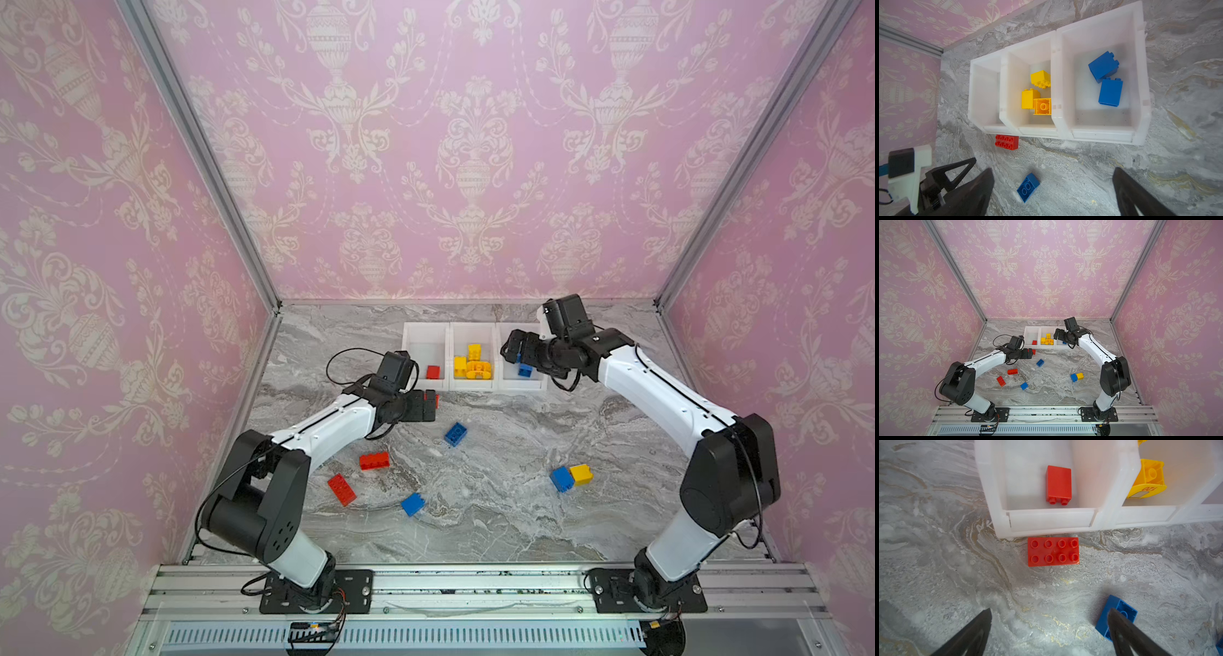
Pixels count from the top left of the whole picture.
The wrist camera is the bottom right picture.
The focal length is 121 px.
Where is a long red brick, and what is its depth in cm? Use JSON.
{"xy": [1053, 552], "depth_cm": 14.5}
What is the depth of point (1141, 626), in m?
0.185
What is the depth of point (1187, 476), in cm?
14.9
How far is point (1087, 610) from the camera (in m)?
0.168
